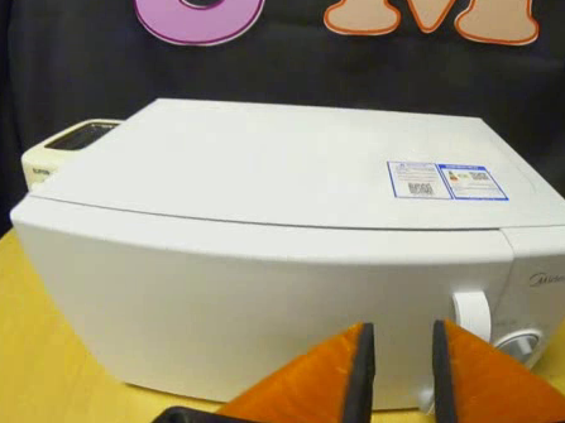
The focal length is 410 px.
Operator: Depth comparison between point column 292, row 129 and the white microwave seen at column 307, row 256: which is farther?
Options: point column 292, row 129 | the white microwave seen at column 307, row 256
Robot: point column 292, row 129
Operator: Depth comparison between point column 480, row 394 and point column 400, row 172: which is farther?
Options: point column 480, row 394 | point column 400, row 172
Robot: point column 400, row 172
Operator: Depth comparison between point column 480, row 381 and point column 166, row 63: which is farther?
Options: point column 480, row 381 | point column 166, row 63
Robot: point column 166, row 63
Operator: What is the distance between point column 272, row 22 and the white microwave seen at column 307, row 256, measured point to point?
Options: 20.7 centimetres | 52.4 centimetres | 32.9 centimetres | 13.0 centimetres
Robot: 52.4 centimetres
